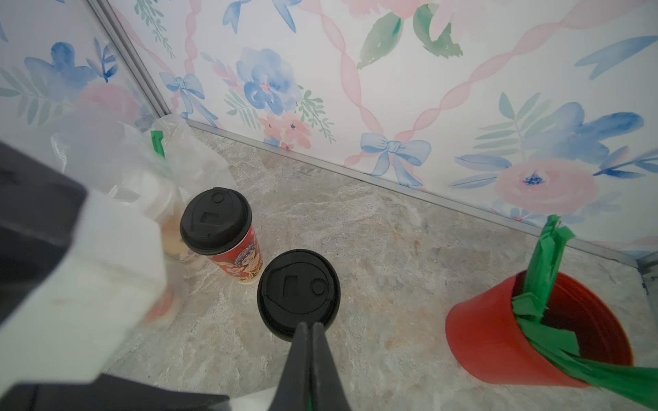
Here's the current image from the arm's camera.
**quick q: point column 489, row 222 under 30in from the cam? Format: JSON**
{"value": true}

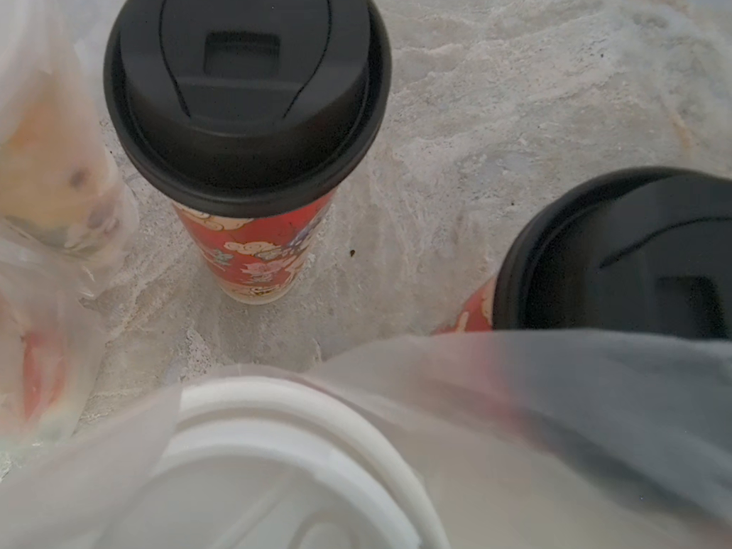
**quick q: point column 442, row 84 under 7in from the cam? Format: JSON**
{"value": false}

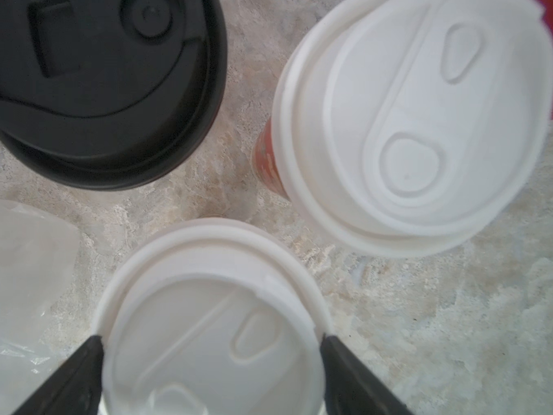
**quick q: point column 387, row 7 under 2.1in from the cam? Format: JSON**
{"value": false}

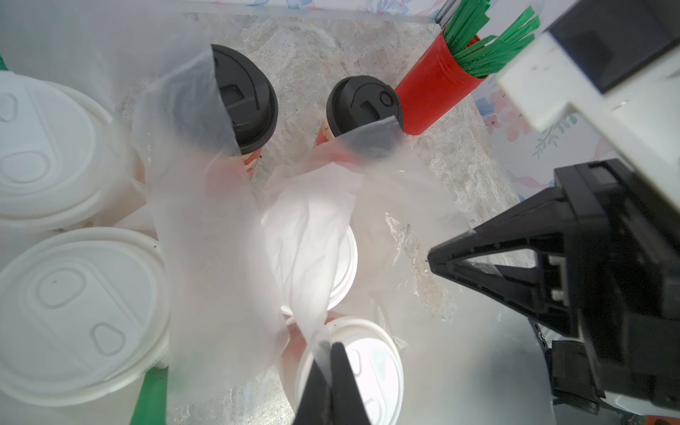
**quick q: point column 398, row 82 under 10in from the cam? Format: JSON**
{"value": false}

